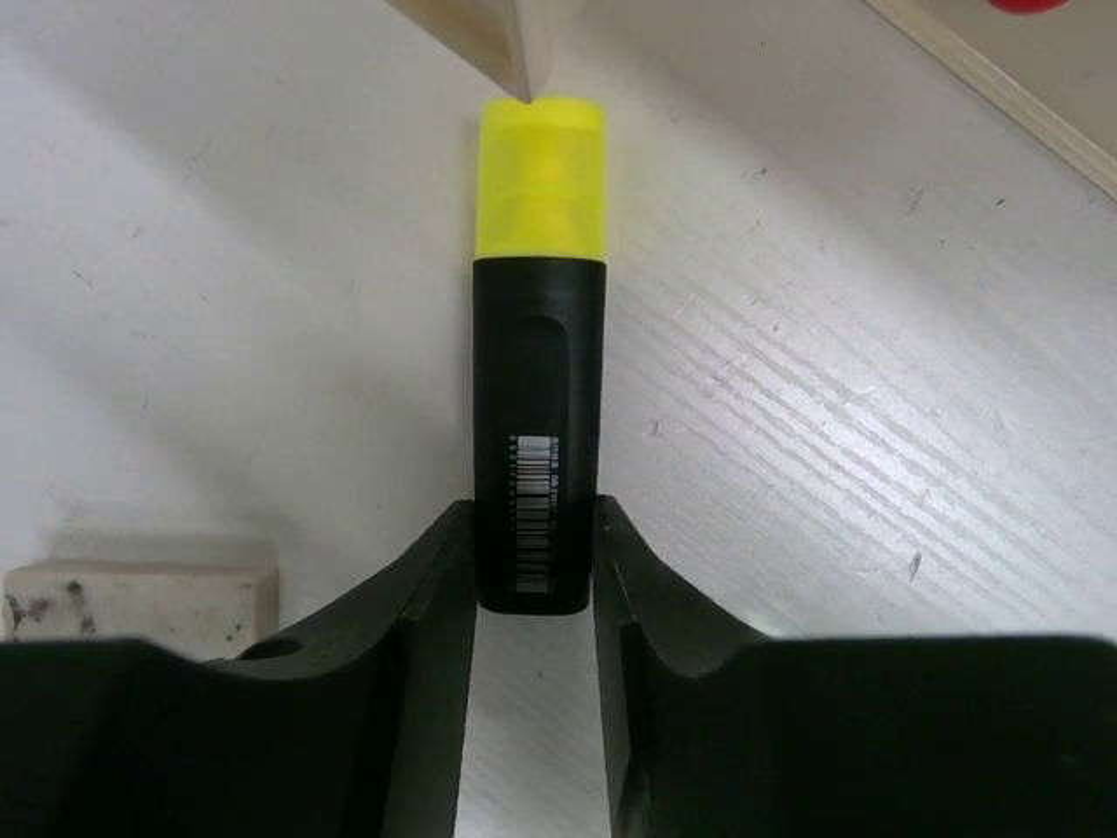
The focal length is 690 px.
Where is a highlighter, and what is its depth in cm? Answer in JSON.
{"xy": [541, 173], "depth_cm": 13.5}
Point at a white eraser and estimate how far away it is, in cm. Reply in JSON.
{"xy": [206, 611], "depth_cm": 14.4}
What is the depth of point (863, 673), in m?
0.033
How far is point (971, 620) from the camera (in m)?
0.153
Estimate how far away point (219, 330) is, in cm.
15.2
